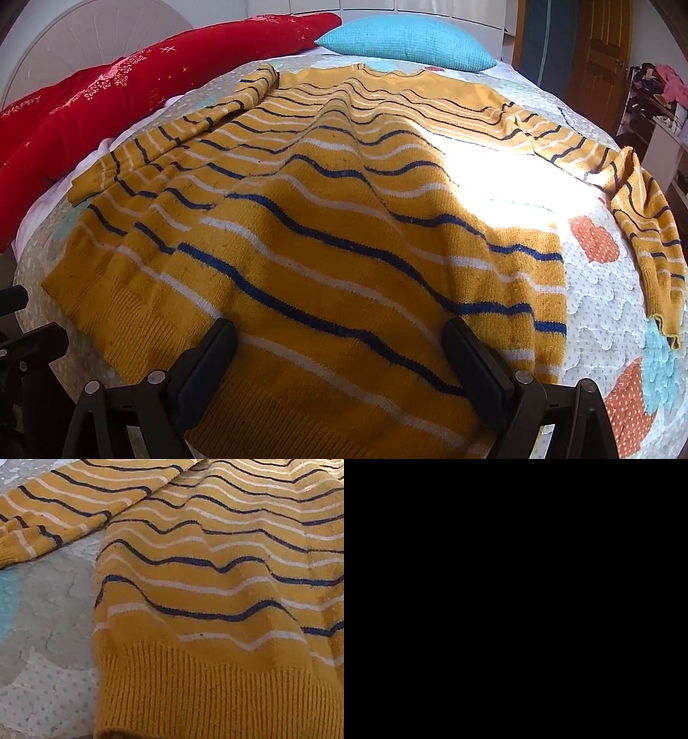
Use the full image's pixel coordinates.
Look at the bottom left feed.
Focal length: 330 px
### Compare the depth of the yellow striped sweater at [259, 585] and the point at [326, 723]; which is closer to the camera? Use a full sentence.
Between the yellow striped sweater at [259, 585] and the point at [326, 723], the one closer to the camera is the point at [326, 723].

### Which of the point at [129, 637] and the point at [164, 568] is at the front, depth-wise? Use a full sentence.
Of the point at [129, 637] and the point at [164, 568], the lower depth value goes to the point at [129, 637].

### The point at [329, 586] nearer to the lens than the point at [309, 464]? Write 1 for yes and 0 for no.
1

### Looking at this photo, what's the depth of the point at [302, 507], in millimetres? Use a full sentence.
In camera coordinates, the point at [302, 507] has a depth of 273 millimetres.

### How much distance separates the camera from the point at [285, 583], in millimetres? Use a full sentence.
The estimated depth of the point at [285, 583] from the camera is 199 millimetres.

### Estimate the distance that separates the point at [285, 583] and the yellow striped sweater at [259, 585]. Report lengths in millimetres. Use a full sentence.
The segment joining the point at [285, 583] and the yellow striped sweater at [259, 585] has a length of 29 millimetres.

